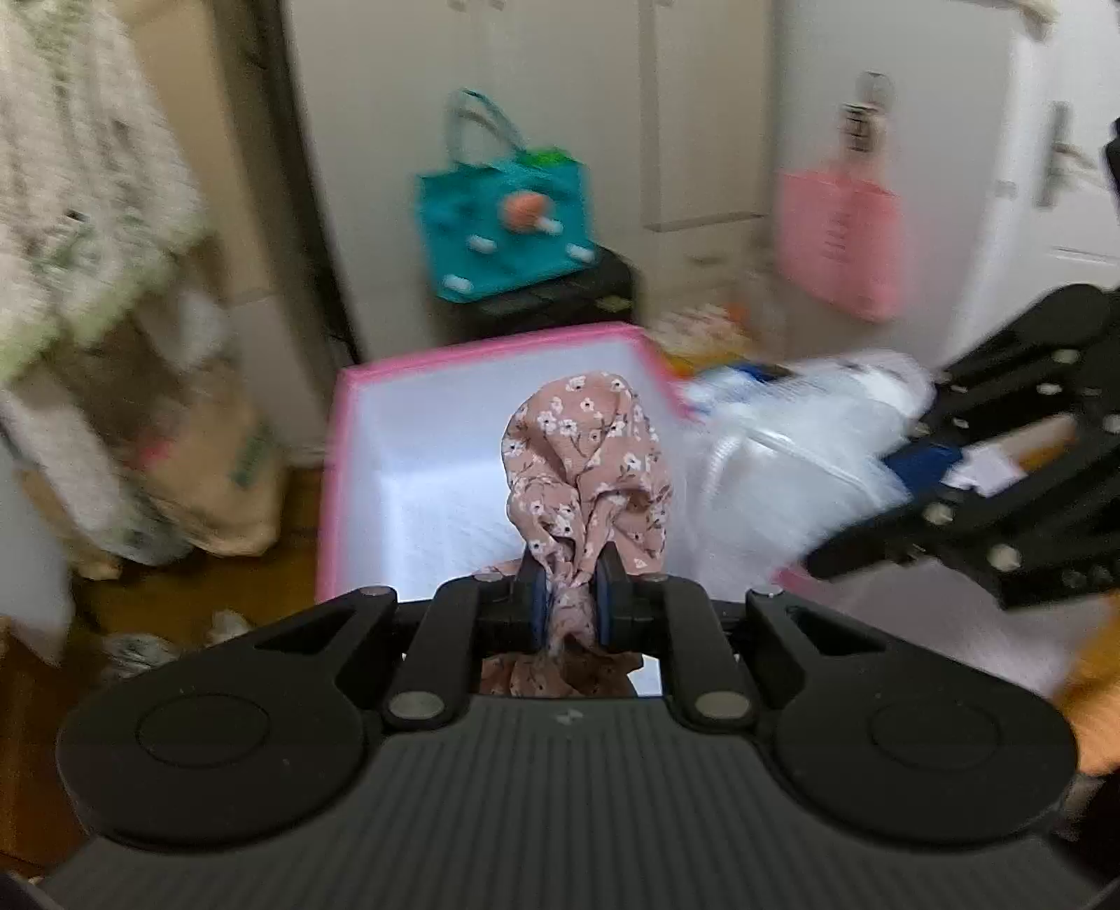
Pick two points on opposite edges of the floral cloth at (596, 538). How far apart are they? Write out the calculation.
True span ≈ 4.2 cm
Edges: (517, 531), (665, 544)
Span in the image = √((665 − 517)² + (544 − 531)²) = 149 px
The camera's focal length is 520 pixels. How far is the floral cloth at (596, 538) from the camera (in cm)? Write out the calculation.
Depth = focal length × true span ÷ span in the image = 520 × 4.2 ÷ 149 = 14.7 cm
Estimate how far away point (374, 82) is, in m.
0.718
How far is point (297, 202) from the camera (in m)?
1.015
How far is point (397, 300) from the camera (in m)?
1.007
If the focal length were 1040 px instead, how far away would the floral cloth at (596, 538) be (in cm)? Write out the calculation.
Depth = focal length × true span ÷ span in the image = 1040 × 4.2 ÷ 149 = 29.3 cm
